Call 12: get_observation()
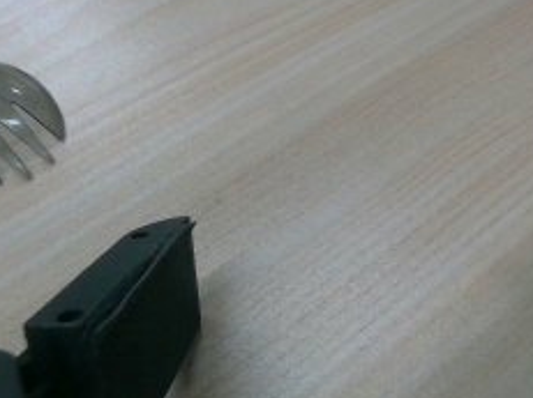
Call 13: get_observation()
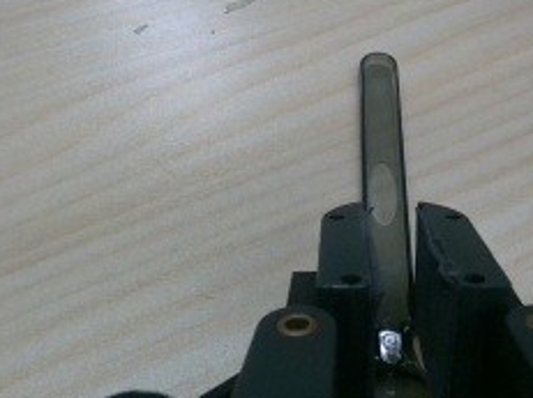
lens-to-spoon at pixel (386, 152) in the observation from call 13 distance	4.7 in
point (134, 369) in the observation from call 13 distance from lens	4.3 in
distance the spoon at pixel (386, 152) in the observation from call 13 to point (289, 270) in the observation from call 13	1.5 in
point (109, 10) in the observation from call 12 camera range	6.4 in
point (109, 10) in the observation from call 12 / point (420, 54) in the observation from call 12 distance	3.7 in
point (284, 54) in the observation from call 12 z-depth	5.7 in
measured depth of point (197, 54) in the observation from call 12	5.9 in
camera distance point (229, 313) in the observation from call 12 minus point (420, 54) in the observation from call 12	-1.2 in
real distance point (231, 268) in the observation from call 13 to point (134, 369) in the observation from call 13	1.2 in
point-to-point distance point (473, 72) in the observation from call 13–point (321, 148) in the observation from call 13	2.2 in
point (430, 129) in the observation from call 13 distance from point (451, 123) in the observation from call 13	0.3 in
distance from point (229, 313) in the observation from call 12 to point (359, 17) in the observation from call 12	3.8 in
